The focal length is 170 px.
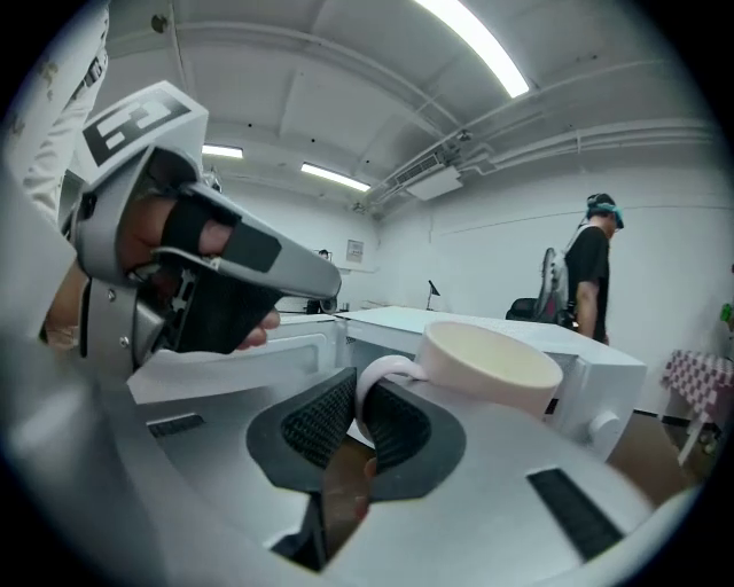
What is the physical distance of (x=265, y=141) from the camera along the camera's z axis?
2198 millimetres

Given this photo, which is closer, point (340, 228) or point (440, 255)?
point (440, 255)

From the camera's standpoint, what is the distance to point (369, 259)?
15.104 feet

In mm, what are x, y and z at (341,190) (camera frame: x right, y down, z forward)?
(-547, -2238, 3660)

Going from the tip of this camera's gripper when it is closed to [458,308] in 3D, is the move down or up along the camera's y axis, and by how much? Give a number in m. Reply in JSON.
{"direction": "down", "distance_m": 0.275}

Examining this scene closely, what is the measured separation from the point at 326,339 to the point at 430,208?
359.8 cm

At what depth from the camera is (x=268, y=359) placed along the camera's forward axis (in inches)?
8.00

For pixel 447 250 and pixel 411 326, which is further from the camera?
pixel 447 250

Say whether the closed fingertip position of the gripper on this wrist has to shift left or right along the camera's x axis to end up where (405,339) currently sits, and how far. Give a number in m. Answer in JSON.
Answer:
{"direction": "right", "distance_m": 0.059}

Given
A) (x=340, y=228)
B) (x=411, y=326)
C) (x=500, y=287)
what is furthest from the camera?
(x=340, y=228)

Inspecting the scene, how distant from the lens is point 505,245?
1.93 metres

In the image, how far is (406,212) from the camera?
12.344 feet

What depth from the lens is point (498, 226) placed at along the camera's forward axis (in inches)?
79.34

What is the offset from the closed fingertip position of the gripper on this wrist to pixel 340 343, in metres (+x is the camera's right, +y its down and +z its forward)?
(-0.035, 0.041, 0.178)

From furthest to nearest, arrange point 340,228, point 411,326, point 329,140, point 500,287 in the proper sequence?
1. point 340,228
2. point 329,140
3. point 500,287
4. point 411,326

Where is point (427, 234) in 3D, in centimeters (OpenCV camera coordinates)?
(121.4, -105.0, 319.4)

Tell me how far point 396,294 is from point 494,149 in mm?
3165

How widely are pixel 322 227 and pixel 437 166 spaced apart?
2.80 meters

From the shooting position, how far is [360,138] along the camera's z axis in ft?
7.45

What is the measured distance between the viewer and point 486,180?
6.938 ft

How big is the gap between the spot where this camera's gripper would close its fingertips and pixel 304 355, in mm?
166

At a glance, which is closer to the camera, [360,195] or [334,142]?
[334,142]

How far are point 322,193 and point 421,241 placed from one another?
2346 millimetres

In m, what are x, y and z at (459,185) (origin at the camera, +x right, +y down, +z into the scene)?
(1.490, -1.630, 2.305)

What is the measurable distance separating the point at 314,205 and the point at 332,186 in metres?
0.63

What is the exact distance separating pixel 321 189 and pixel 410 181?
197.9 centimetres

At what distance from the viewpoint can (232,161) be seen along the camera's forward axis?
249.1 centimetres
